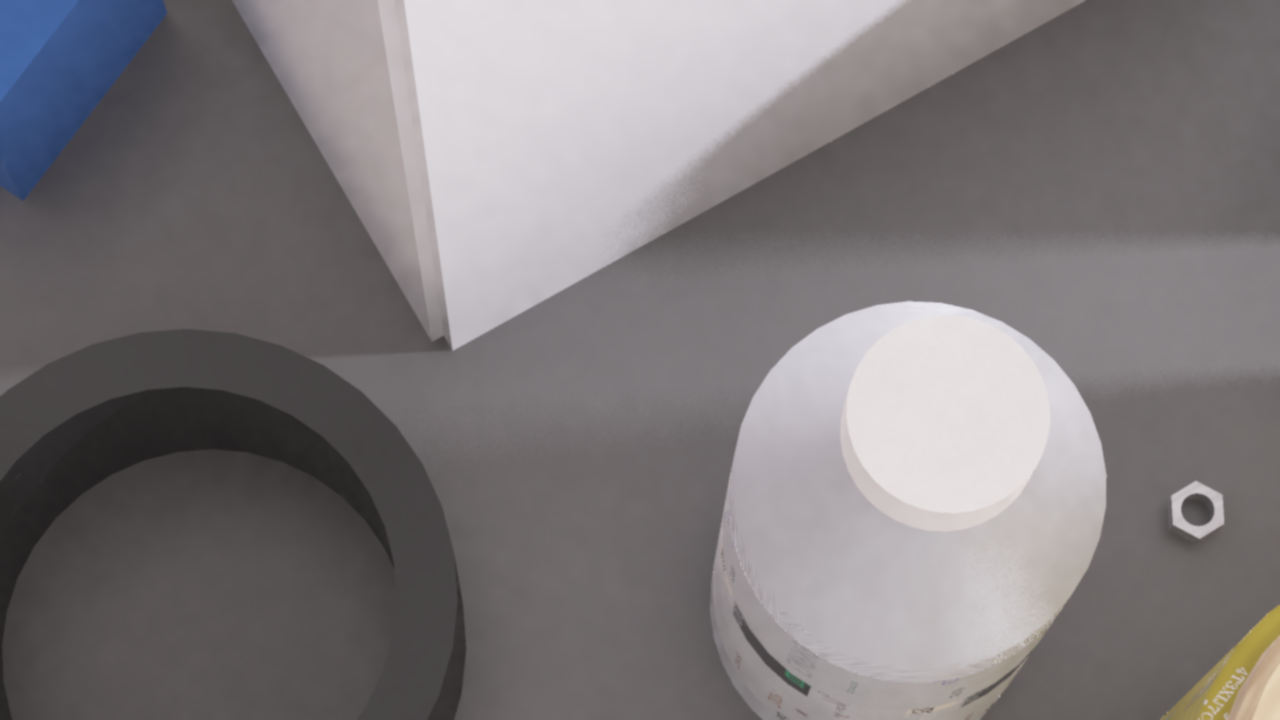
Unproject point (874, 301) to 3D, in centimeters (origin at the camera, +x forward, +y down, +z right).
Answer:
(67.8, -1.1, 4.5)

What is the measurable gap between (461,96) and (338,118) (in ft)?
0.281

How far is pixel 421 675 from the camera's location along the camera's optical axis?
1.999ft

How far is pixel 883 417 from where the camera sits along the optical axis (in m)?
0.518

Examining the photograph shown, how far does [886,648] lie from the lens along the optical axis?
0.552 m

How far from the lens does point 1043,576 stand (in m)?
0.550

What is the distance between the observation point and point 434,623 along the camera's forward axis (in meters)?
0.612

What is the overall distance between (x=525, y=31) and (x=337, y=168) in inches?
5.76

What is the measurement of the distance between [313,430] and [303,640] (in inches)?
2.20

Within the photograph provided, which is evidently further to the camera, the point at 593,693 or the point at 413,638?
the point at 593,693

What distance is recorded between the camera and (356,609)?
66.1cm

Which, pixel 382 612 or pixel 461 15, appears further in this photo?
pixel 382 612

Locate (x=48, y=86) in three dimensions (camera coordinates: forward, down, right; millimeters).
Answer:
(654, -51, -110)

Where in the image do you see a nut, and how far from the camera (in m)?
(1205, 497), 0.665 m

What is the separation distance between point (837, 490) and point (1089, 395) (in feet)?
0.485

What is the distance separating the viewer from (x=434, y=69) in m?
0.523

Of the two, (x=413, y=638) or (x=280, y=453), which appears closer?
(x=413, y=638)

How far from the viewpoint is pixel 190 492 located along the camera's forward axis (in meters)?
0.666
